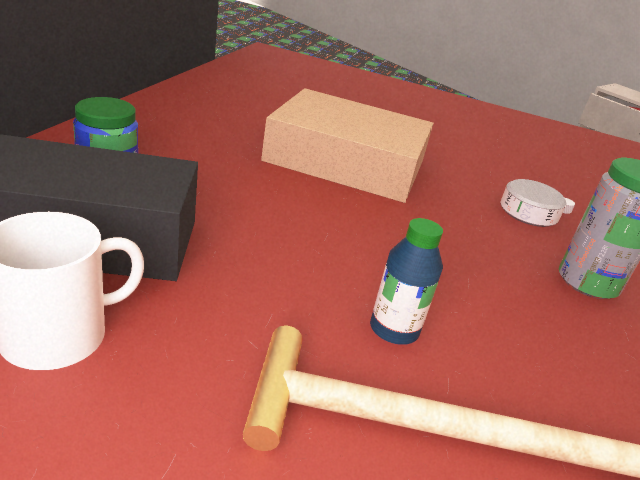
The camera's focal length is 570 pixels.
closest to cam between the mug near x=56, y=298 and the bottle near x=408, y=284? the mug
Now find how far the mug near x=56, y=298 is from the can near x=533, y=202. ~615 mm
Depth estimate for pixel x=285, y=155, please. ~807 mm
is the box near x=347, y=143 further away than 2000 mm from cam
True or false? false
What's the 3D distance the box near x=347, y=143 to the bottle near x=408, y=284? ~322 mm
